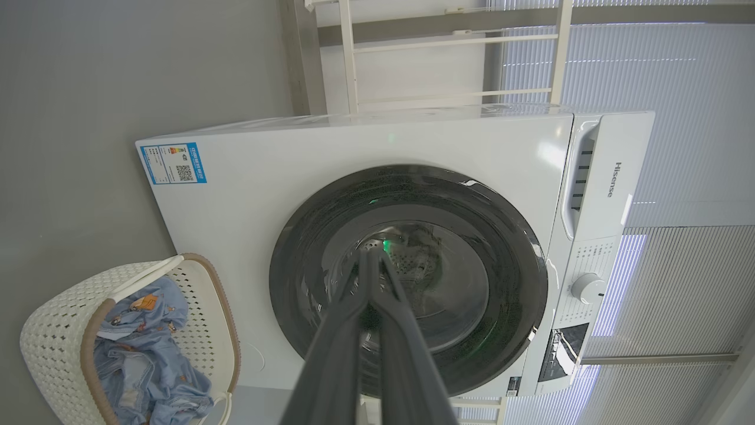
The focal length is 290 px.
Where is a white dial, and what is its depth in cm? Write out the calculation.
Pixel: (587, 288)
Edges: (580, 301), (598, 276)
Apparent span = √((598 - 580)² + (301 - 276)²) = 31 px
Actual span ≈ 5.0 cm
Distance = focal length · actual span / apparent span = 290 · 5.0 / 31 = 46.8 cm
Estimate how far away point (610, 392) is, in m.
1.473
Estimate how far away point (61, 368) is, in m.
0.286
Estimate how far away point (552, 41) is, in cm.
90.5
